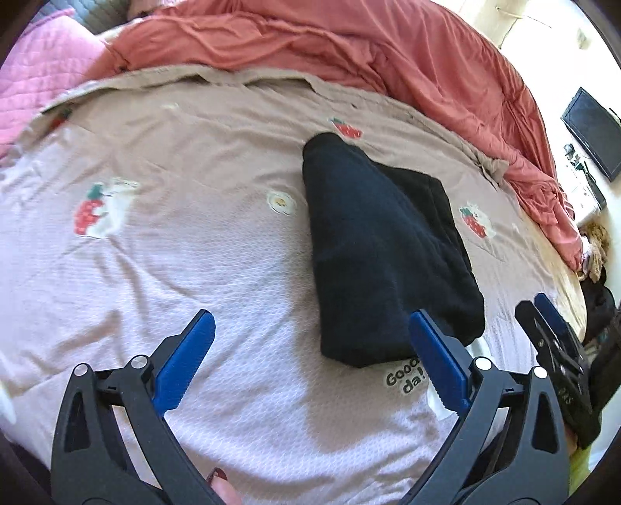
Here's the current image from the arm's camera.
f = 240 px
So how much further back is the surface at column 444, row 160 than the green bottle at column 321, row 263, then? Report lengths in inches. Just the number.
not in frame

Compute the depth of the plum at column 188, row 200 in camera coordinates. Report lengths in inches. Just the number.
plum not visible

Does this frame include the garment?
yep

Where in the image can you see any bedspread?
column 175, row 249

